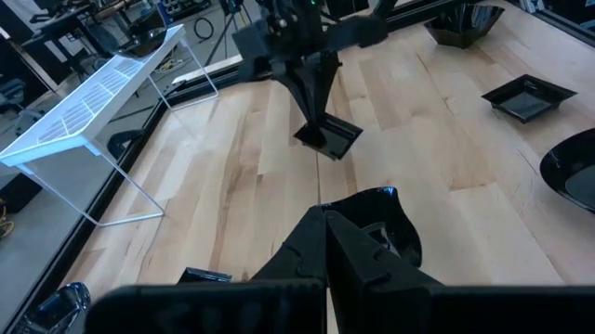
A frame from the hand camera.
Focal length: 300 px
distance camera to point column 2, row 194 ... 2.54 m
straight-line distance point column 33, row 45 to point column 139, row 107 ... 4.33 m
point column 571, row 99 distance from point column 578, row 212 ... 0.16 m
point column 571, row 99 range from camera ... 0.33 m
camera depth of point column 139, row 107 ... 0.70 m
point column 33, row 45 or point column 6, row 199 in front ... Point column 6, row 199
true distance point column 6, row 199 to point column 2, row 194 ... 0.05 m
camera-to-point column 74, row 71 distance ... 3.86 m
